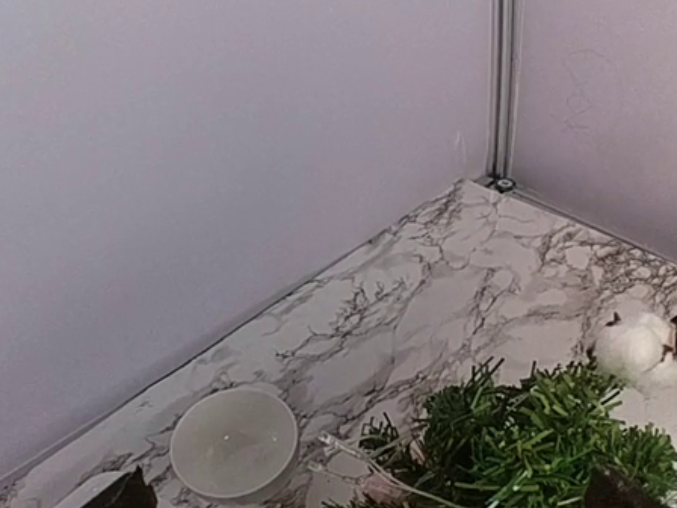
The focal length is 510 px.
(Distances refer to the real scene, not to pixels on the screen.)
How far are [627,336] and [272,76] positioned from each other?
0.46 meters

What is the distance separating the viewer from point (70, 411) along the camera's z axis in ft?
1.69

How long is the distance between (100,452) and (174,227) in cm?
26.3

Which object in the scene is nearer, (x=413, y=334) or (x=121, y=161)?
(x=121, y=161)

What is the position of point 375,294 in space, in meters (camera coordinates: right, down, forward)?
(0.048, 0.051, 0.654)

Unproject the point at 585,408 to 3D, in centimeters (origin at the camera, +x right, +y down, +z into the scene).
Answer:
(9.7, 6.2, 18.0)

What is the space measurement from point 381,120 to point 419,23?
0.476 ft

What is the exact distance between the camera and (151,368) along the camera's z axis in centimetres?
57.5

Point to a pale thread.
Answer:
[393,486]

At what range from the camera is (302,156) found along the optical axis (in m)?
0.60

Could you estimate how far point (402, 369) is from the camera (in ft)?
1.81

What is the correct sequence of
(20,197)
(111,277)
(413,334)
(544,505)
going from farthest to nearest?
(413,334) > (111,277) > (20,197) > (544,505)

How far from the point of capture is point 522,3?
706 millimetres

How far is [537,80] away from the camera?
2.487 ft

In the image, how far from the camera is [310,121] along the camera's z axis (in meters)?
0.59

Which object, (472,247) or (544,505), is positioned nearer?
(544,505)

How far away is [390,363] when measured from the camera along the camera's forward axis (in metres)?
0.56

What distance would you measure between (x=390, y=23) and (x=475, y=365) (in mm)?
431
